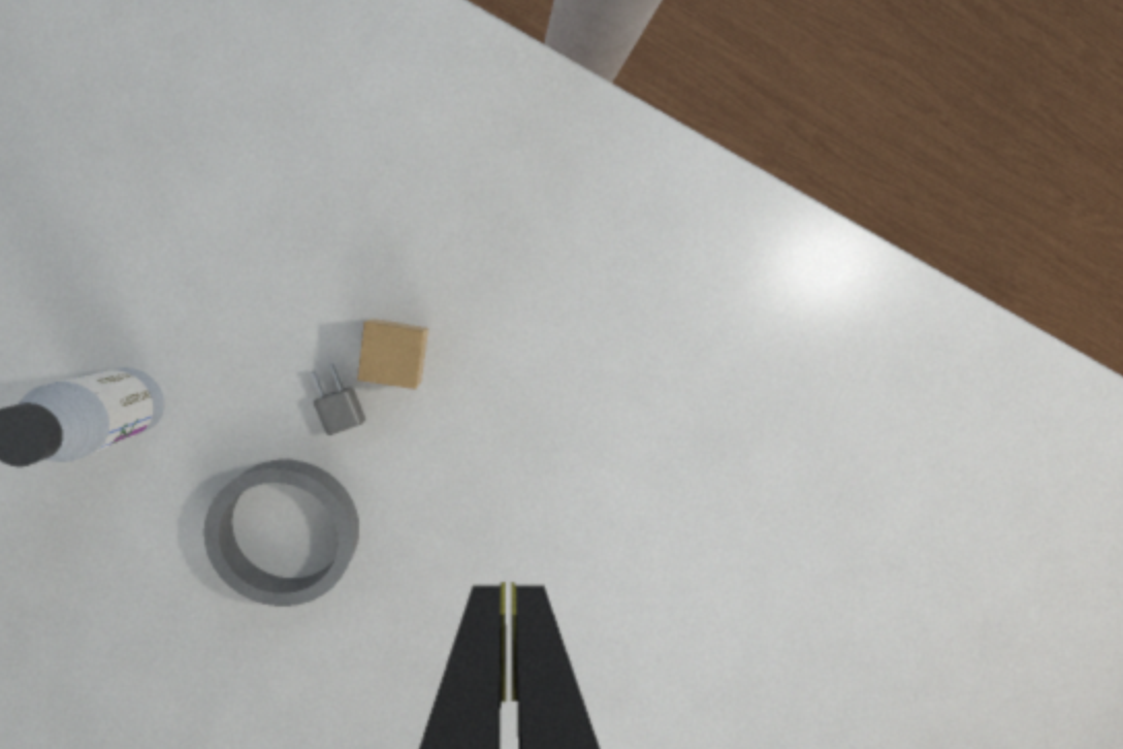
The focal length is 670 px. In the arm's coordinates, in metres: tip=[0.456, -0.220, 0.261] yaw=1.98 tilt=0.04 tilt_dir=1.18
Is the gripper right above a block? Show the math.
Block: pixel (393, 353)
Going straight down, the gripper lands at: (495, 388)
Error right in the picture ≈ -0.061 m
Error up in the picture ≈ 0.026 m
Picture right, in the arm's axes = (cos(yaw), sin(yaw)) = (cos(1.98), sin(1.98)) = (-0.398, 0.917)
Picture up, in the arm's axes = (-sin(yaw), cos(yaw)) = (-0.917, -0.398)
Move = error right × picture right + error up × picture up = -0.061 × (-0.398, 0.917) + 0.026 × (-0.917, -0.398) = (0.000, -0.066) m
Target = tip + move = (0.456, -0.220) + (0.000, -0.066) = (0.456, -0.286) m
Distance to move = √(0.000² + (-0.066)²) = 0.066 m
Lined up (within 0.02 m)? 0.066 ≥ 0.02, so no
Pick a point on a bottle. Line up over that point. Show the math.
Bottle: pixel (75, 417)
Going straight down, the gripper lands at: (495, 388)
Error right in the picture ≈ -0.219 m
Error up in the picture ≈ -0.001 m
Picture right, in the arm's axes = (cos(yaw), sin(yaw)) = (cos(1.98), sin(1.98)) = (-0.398, 0.917)
Picture up, in the arm's axes = (-sin(yaw), cos(yaw)) = (-0.917, -0.398)
Move = error right × picture right + error up × picture up = -0.219 × (-0.398, 0.917) + (-0.001) × (-0.917, -0.398) = (0.088, -0.200) m
Target = tip + move = (0.456, -0.220) + (0.088, -0.200) = (0.544, -0.420) m
Distance to move = √(0.088² + (-0.200)²) = 0.219 m
Lined up already (within 0.02 m)? 0.219 ≥ 0.02, so no
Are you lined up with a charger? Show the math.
Charger: pixel (337, 407)
Going straight down, the gripper lands at: (495, 388)
Error right in the picture ≈ -0.100 m
Error up in the picture ≈ -0.009 m
Picture right, in the arm's axes = (cos(yaw), sin(yaw)) = (cos(1.98), sin(1.98)) = (-0.398, 0.917)
Picture up, in the arm's axes = (-sin(yaw), cos(yaw)) = (-0.917, -0.398)
Move = error right × picture right + error up × picture up = -0.100 × (-0.398, 0.917) + (-0.009) × (-0.917, -0.398) = (0.048, -0.088) m
Target = tip + move = (0.456, -0.220) + (0.048, -0.088) = (0.504, -0.308) m
Distance to move = √(0.048² + (-0.088)²) = 0.100 m
Lined up (within 0.02 m)? 0.100 ≥ 0.02, so no
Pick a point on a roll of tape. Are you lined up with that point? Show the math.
Roll of tape: pixel (259, 578)
Going straight down, the gripper lands at: (495, 388)
Error right in the picture ≈ -0.161 m
Error up in the picture ≈ -0.127 m
Picture right, in the arm's axes = (cos(yaw), sin(yaw)) = (cos(1.98), sin(1.98)) = (-0.398, 0.917)
Picture up, in the arm's axes = (-sin(yaw), cos(yaw)) = (-0.917, -0.398)
Move = error right × picture right + error up × picture up = -0.161 × (-0.398, 0.917) + (-0.127) × (-0.917, -0.398) = (0.181, -0.097) m
Target = tip + move = (0.456, -0.220) + (0.181, -0.097) = (0.637, -0.317) m
Distance to move = √(0.181² + (-0.097)²) = 0.205 m
Lined up (within 0.02 m)? 0.205 ≥ 0.02, so no
